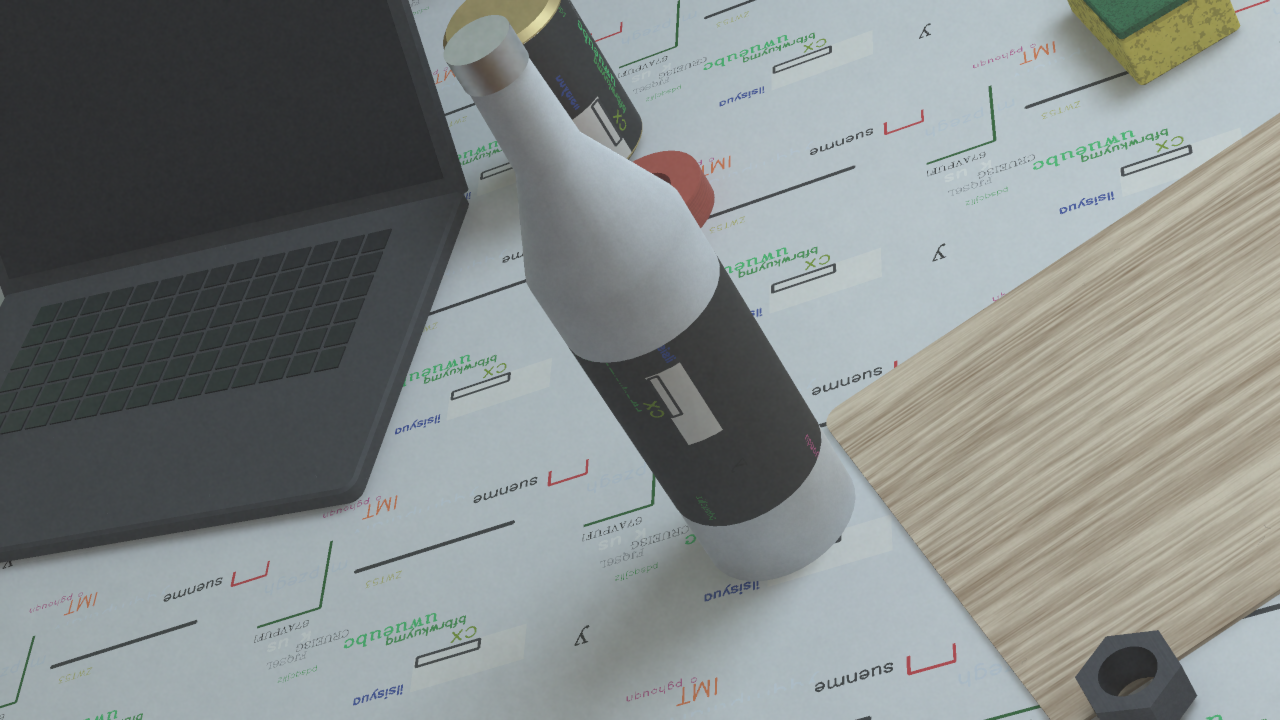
What depth does the camera see the nut seen at 1130,666 at in feet?
3.6
What depth does the camera see the laptop seen at 209,258 at in feet?
5.4
What depth does the camera see the bottle seen at 659,327 at in feet?
3.7
What depth does the camera see the point at 685,281 at in feet?
3.7
What depth does the camera see the point at 764,306 at in feet?
4.5
What depth does the camera see the point at 678,205 at in feet?
3.7
How far from the camera would you say the point at 1108,106 is in feet?
4.5
